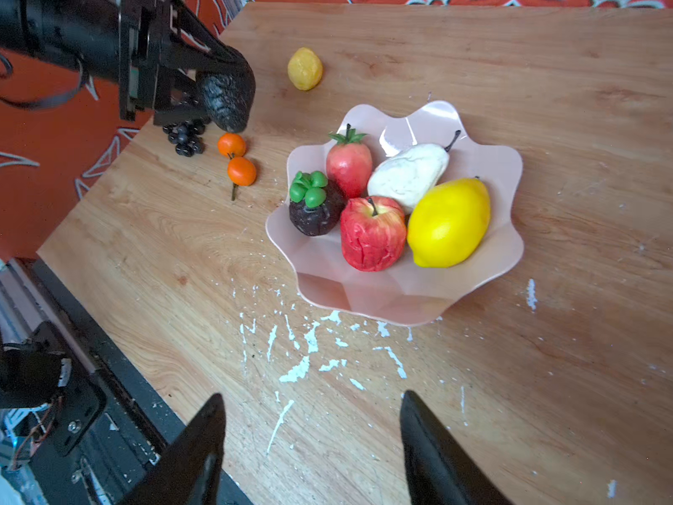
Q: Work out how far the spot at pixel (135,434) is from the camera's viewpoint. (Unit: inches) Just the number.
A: 12.7
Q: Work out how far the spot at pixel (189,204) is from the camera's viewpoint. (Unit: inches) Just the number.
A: 17.6
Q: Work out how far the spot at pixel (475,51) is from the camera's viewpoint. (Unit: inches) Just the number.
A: 17.1
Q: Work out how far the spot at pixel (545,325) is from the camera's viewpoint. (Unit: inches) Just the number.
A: 11.1
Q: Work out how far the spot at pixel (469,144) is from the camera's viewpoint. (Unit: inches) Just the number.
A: 12.4
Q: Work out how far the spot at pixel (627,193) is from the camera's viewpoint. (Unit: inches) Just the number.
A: 12.3
